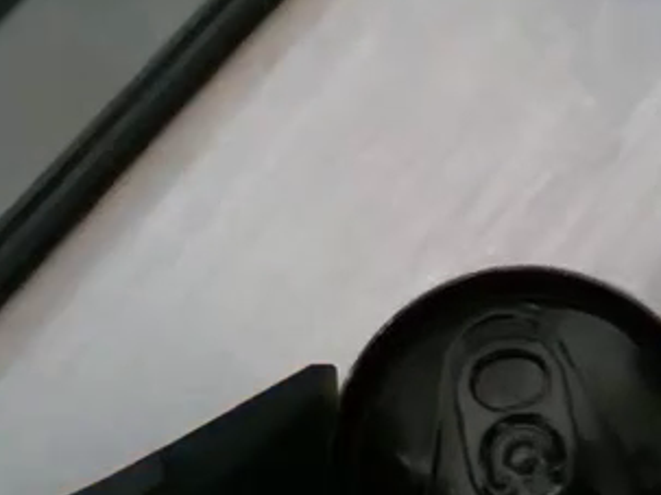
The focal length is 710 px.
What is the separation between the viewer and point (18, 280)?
360 millimetres

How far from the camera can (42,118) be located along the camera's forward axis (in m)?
1.483

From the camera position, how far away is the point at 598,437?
8.9 centimetres

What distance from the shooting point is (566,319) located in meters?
0.096

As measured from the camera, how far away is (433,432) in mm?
97

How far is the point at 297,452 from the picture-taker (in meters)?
0.089

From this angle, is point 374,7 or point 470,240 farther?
point 374,7

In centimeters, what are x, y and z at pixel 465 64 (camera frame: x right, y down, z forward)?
(6.6, -8.9, 34.0)

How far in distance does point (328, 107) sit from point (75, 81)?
1.263m

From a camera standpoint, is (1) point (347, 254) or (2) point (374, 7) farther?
(2) point (374, 7)

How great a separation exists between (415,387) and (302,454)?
0.75 inches

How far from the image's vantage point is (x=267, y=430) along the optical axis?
3.25 inches

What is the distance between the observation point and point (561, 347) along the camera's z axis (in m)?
0.094

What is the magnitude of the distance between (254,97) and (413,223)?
0.108 m

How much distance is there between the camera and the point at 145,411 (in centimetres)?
32.3

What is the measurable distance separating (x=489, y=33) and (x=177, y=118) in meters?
0.160

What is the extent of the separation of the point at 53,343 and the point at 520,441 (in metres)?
0.296

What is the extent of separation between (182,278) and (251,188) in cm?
5.2

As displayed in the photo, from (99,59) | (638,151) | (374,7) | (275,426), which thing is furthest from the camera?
(99,59)

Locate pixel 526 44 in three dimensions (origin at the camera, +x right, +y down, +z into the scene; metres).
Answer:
(0.095, -0.099, 0.335)

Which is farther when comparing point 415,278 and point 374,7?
point 374,7

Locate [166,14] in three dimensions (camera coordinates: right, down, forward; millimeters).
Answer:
(-310, -458, 1485)

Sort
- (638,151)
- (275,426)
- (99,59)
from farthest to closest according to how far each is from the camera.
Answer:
(99,59)
(638,151)
(275,426)
